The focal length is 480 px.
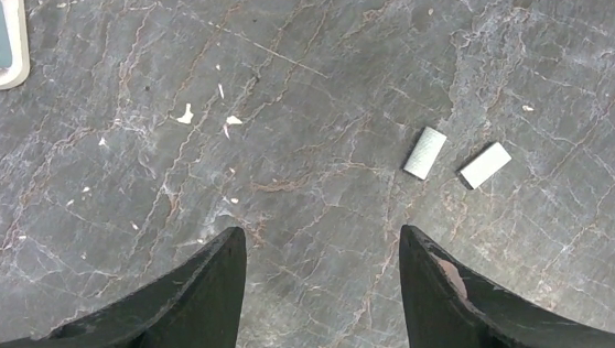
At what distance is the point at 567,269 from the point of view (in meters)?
0.24

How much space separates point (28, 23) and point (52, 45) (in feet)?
0.06

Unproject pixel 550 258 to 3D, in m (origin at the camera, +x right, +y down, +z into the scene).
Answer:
(0.129, 0.045, 0.246)

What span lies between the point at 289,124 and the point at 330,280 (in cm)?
8.4

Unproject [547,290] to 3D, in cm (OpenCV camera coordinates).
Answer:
(12.6, 6.1, 24.4)

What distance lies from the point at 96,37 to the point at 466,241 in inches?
8.88

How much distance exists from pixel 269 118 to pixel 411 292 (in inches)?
6.01

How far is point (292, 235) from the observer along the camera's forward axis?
9.82 inches

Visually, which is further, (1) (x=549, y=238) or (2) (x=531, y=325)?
(1) (x=549, y=238)

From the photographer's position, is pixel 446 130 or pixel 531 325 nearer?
pixel 531 325

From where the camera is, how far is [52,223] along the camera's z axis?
0.827 feet

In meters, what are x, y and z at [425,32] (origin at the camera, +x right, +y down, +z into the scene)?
(0.065, -0.077, 0.258)

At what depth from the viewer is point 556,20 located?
0.26m

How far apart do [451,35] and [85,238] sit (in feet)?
0.73

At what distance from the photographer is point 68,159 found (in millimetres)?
255

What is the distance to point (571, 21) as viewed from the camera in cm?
25.7

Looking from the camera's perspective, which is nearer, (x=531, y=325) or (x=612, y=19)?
(x=531, y=325)

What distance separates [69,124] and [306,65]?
0.424ft

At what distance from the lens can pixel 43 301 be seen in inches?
9.79

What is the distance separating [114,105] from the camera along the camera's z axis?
25.7cm

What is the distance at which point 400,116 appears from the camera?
0.25 metres
